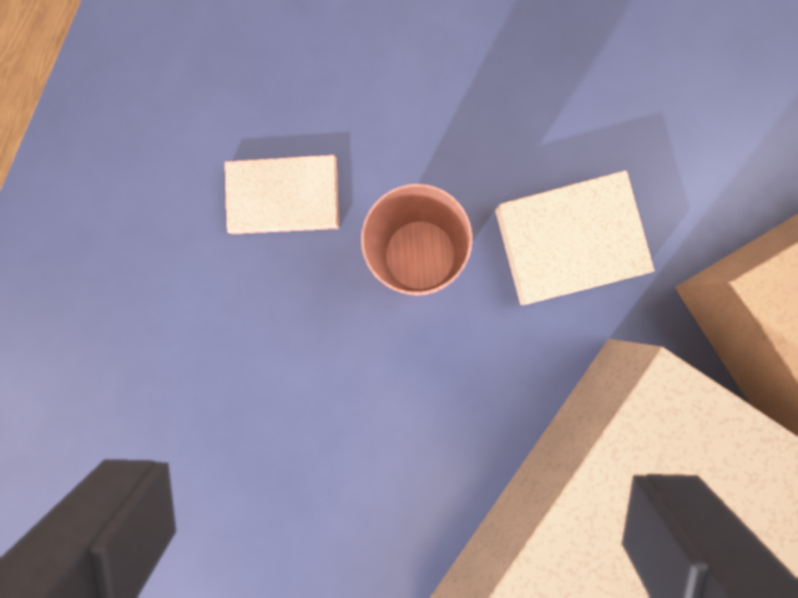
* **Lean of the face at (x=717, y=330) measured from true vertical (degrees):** 0
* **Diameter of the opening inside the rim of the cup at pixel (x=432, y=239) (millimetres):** 60
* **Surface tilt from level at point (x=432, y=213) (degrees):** 84
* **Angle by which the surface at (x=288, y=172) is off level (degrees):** 0
